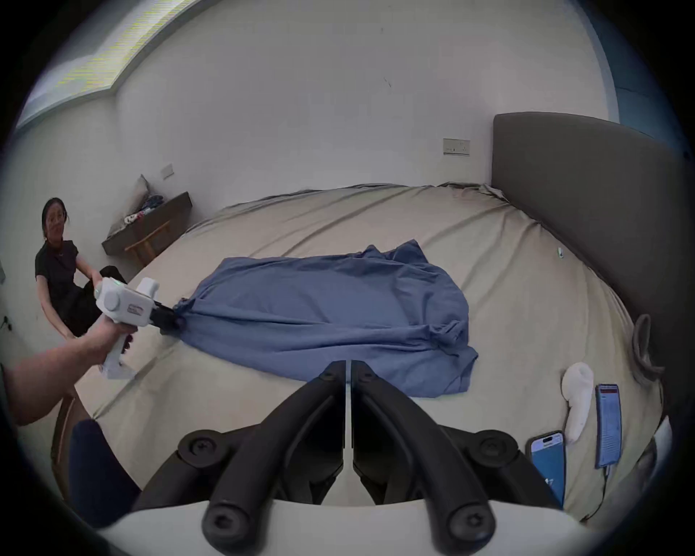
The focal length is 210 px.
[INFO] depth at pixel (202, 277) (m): 0.56
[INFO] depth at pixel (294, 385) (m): 0.28
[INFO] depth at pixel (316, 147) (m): 1.07
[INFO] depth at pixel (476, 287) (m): 0.40
